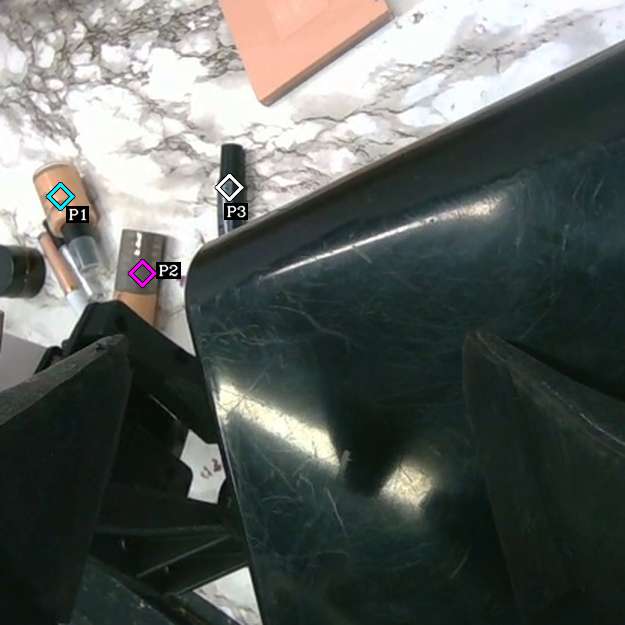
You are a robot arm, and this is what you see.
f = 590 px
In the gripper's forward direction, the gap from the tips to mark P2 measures 7.8 inches.
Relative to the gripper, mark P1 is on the left.
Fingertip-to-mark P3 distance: 10.8 inches.
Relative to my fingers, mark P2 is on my left.
